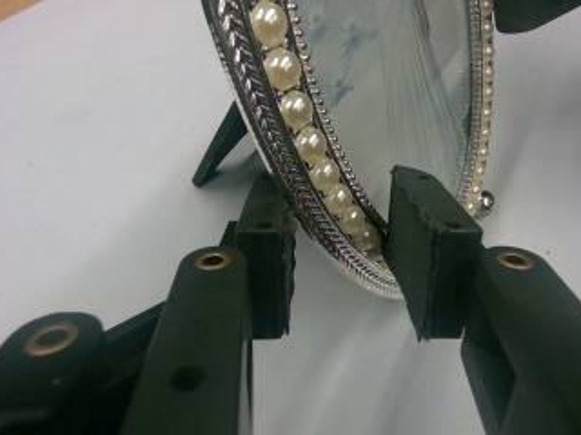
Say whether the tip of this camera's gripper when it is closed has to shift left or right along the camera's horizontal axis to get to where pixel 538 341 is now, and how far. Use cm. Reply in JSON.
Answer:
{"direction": "right", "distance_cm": 2.3}

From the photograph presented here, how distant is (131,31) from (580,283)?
0.32 m

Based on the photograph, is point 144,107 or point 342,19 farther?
point 144,107

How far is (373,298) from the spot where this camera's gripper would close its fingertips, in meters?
0.07

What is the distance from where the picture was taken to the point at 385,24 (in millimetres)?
103

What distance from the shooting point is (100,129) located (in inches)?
9.07

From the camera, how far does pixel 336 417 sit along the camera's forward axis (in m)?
0.13

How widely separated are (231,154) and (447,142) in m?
0.12

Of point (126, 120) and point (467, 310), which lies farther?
point (126, 120)

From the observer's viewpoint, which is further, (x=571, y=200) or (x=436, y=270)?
(x=571, y=200)

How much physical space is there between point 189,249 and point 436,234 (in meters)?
0.13

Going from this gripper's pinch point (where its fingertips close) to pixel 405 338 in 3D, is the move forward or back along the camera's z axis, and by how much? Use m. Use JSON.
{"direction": "forward", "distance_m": 0.040}

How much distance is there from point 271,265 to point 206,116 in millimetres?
173

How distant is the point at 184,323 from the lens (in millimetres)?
60

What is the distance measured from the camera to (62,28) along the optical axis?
0.30 metres

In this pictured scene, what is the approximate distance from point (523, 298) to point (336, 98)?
0.187 ft

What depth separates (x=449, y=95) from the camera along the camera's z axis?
132mm

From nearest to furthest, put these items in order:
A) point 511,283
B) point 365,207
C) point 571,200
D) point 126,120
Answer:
point 511,283 < point 365,207 < point 571,200 < point 126,120

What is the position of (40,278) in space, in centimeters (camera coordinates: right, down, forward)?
(-10.6, 2.6, 17.5)

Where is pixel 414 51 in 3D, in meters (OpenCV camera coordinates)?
(0.036, -0.048, 0.111)

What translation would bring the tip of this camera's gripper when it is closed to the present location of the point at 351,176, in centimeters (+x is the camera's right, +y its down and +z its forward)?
(0.1, -0.4, -2.1)

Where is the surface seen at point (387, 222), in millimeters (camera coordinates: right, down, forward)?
(25, 1, 99)

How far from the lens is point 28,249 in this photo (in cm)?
18.5

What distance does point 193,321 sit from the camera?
6.1 centimetres

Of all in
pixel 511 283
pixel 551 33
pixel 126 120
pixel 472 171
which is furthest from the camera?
pixel 551 33

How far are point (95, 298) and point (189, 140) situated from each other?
9.6 centimetres

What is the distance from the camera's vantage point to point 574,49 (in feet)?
0.82
